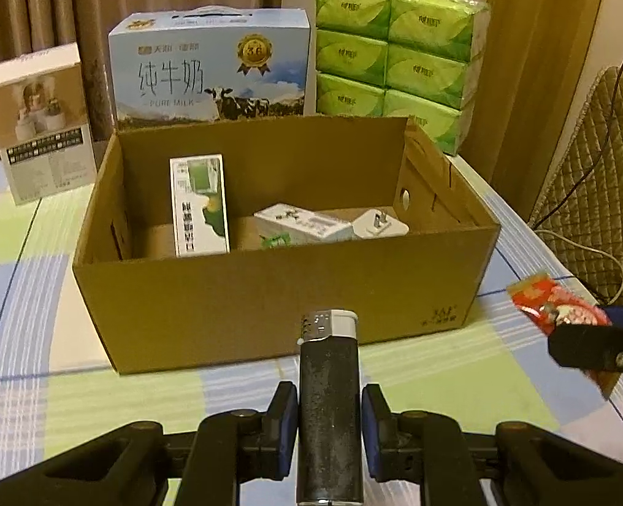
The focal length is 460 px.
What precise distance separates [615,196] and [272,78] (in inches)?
28.29

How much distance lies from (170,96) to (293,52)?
17.6 cm

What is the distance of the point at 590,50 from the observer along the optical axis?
834mm

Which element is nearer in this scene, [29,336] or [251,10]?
[29,336]

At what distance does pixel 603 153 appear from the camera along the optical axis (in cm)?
80.7

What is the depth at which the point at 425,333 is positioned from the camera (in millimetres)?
426

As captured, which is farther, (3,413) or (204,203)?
(204,203)

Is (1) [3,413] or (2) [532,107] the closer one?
(1) [3,413]

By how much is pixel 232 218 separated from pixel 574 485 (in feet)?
1.645

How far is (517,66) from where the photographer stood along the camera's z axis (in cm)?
82.3

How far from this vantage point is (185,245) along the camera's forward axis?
0.443 metres

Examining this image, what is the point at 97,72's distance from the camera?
128.5cm

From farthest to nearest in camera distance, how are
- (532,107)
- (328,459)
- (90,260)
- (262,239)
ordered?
(532,107) > (262,239) > (90,260) > (328,459)

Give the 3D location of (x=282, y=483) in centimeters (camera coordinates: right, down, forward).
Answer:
(-2.2, 16.8, 30.5)

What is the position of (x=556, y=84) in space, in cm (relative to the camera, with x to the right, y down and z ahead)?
(55.3, -39.5, 89.1)

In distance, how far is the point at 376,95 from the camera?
2.318ft

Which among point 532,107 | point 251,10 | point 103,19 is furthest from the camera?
point 103,19

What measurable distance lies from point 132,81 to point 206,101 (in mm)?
108

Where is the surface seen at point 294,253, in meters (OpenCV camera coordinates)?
(-0.012, 0.000, 0.316)

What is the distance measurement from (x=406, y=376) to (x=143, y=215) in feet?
1.117

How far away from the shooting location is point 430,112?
675mm

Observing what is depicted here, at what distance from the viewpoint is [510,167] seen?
100.5 centimetres

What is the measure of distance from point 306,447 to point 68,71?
1.777 feet
